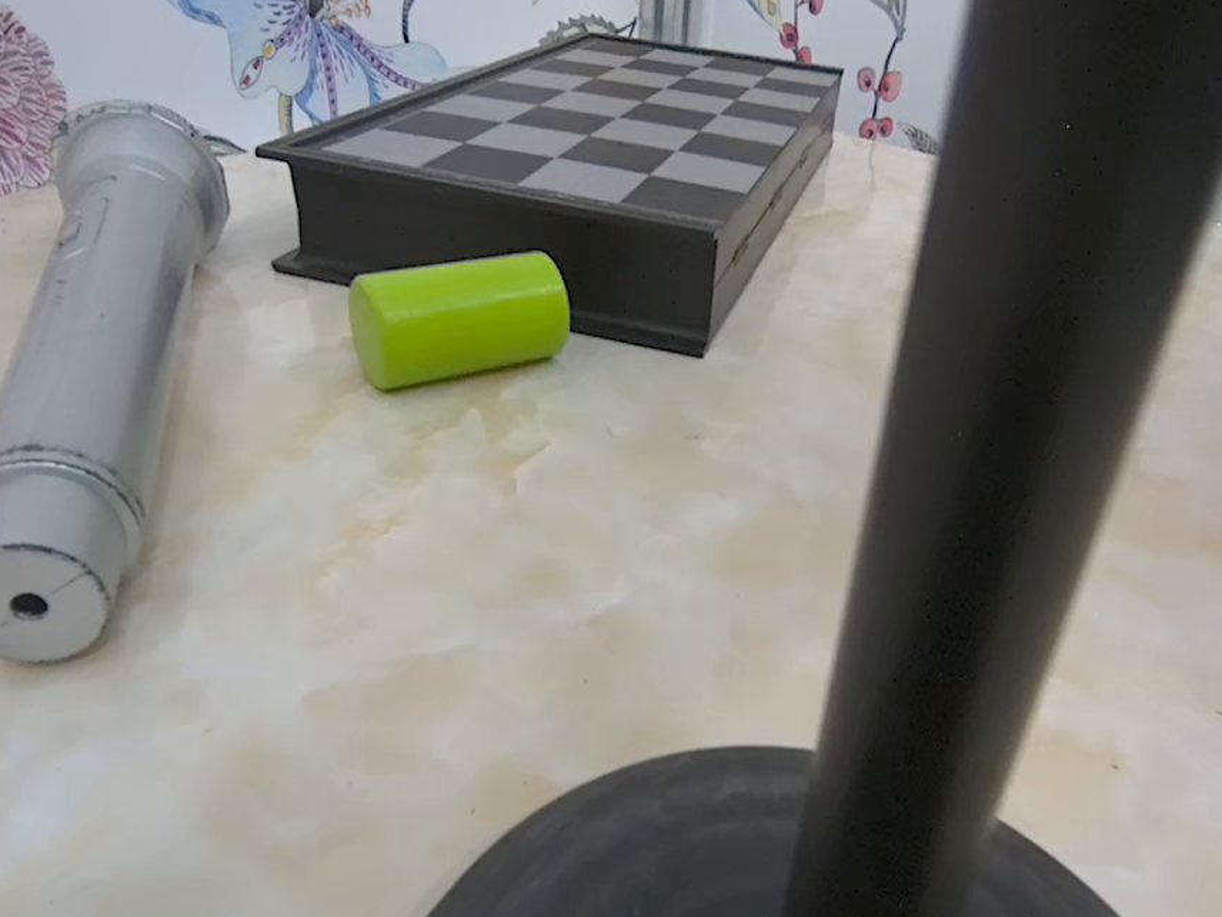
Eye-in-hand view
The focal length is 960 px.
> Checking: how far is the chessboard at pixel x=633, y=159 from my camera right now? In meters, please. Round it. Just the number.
0.35
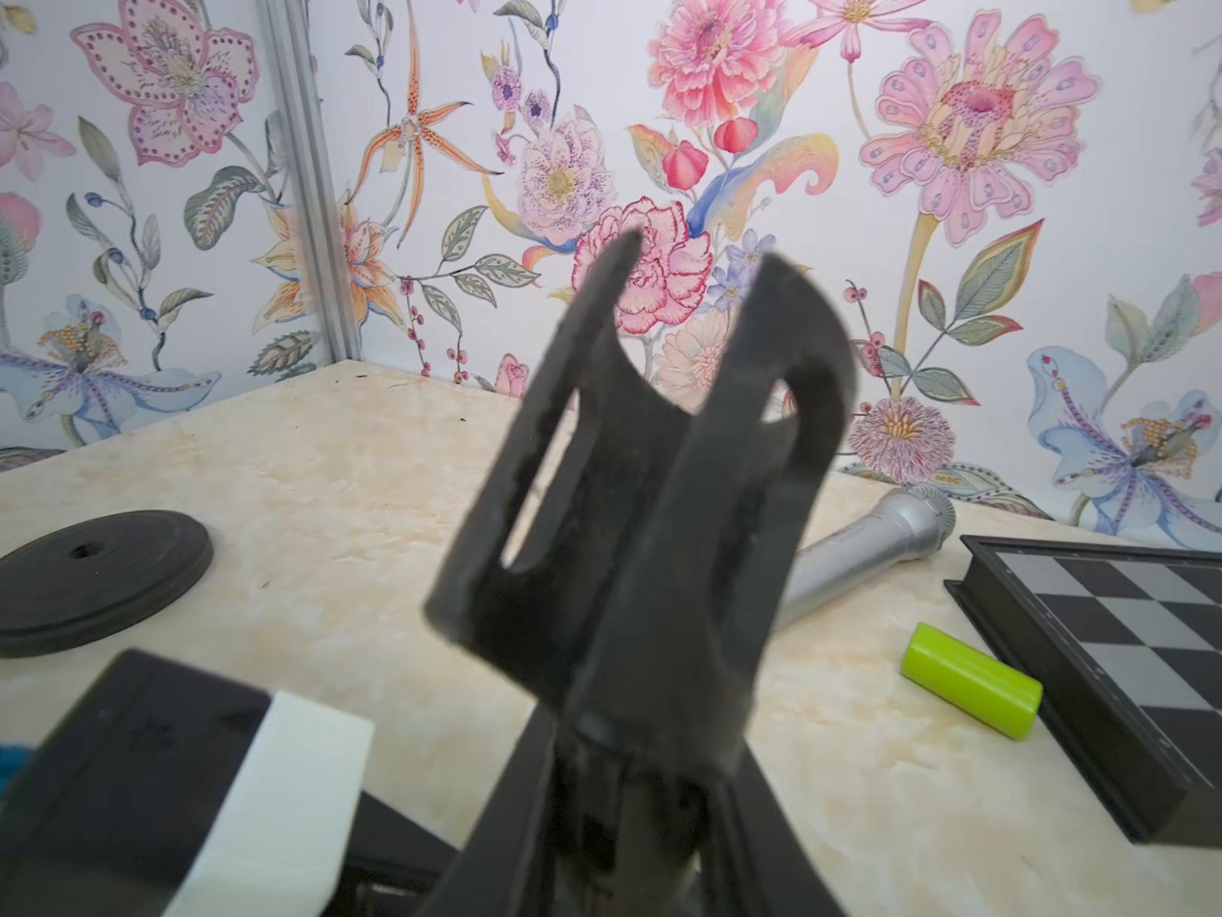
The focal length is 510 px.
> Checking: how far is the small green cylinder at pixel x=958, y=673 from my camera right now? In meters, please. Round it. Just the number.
0.27
